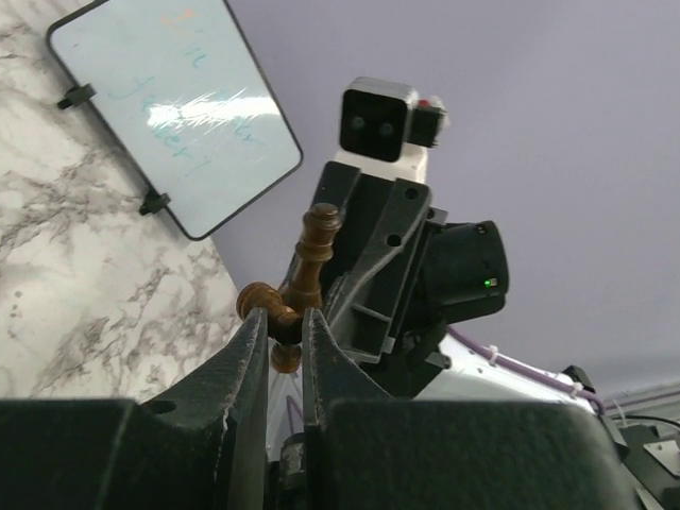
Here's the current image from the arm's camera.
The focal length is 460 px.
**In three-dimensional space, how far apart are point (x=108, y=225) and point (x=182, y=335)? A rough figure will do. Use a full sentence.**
The 3D distance between point (x=108, y=225) and point (x=182, y=335) comes to 16 centimeters.

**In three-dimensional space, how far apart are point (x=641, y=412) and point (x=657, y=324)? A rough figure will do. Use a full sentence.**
The 3D distance between point (x=641, y=412) and point (x=657, y=324) comes to 15 centimeters.

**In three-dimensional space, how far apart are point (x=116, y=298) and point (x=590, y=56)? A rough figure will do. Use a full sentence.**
The 3D distance between point (x=116, y=298) and point (x=590, y=56) comes to 68 centimeters.

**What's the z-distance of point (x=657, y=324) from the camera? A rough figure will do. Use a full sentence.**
The camera is separated from point (x=657, y=324) by 78 centimeters.

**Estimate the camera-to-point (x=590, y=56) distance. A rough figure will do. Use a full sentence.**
Seen from the camera, point (x=590, y=56) lies at a depth of 65 centimeters.

